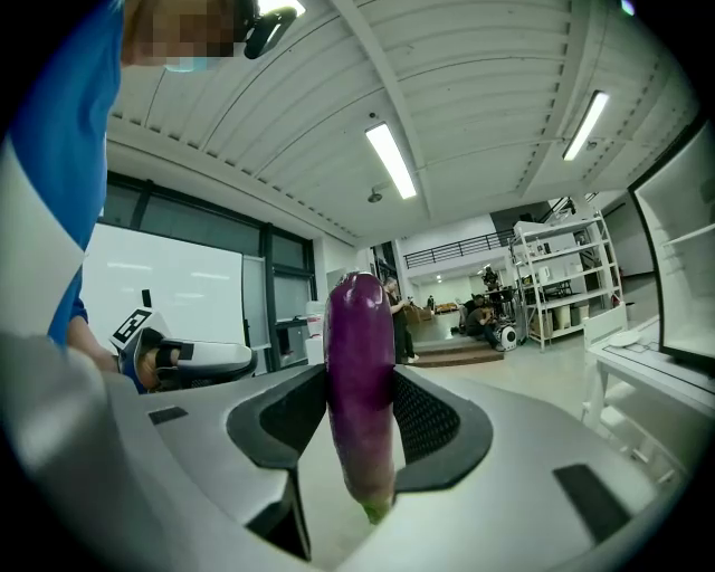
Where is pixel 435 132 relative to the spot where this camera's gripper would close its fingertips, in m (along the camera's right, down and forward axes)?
(0.937, -1.919, 1.475)

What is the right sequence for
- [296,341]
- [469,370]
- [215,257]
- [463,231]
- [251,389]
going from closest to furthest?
[251,389] < [215,257] < [469,370] < [296,341] < [463,231]

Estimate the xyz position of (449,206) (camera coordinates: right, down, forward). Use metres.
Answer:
(1.982, -1.714, 3.307)

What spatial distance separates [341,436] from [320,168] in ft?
9.35

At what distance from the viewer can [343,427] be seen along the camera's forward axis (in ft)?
0.31

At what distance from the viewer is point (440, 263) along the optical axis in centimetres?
451.2

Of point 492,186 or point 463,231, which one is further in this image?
point 463,231

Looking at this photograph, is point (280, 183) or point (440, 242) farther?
point (440, 242)

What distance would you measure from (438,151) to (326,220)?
8.587ft

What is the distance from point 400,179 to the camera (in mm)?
2120

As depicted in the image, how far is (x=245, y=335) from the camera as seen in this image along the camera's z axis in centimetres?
136.2

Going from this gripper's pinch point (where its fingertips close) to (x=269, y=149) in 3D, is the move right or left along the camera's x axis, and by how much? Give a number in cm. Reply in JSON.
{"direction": "left", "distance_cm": 115.0}

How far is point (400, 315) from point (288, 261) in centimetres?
258.0

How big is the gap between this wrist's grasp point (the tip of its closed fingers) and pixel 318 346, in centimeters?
231.2

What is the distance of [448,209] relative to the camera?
3.45 m

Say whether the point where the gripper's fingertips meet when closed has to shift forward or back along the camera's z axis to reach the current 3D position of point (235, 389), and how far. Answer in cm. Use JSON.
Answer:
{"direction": "back", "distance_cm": 4.3}

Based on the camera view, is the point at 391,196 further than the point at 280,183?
Yes

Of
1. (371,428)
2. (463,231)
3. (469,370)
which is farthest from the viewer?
(463,231)

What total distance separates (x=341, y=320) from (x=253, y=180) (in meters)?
3.19

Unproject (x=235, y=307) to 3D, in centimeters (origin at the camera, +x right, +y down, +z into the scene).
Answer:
(-112.1, 21.4, 133.6)

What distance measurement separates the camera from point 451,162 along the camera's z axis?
2076 millimetres

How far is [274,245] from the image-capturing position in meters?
3.30

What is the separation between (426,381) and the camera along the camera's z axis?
0.257ft

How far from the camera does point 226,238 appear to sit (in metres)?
2.52

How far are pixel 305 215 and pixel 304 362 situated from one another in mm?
3069

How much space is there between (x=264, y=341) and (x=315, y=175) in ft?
9.70

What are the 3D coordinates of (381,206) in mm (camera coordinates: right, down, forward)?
(456, -1612, 3329)
